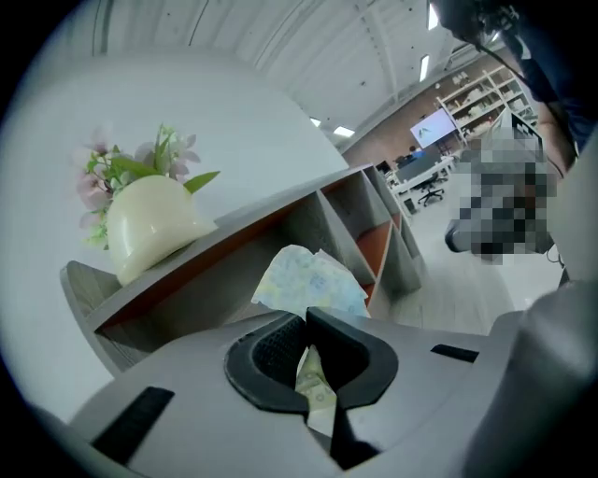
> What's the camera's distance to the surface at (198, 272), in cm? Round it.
Roughly 18 cm from the viewpoint.
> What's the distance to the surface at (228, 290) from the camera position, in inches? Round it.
Roughly 8 in from the viewpoint.
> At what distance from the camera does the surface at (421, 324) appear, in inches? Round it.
Around 14 in.
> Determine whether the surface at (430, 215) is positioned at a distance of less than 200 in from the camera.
Yep.
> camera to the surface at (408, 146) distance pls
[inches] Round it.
Close to 130 in.
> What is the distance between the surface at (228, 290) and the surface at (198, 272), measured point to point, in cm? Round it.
It comes to 6 cm.
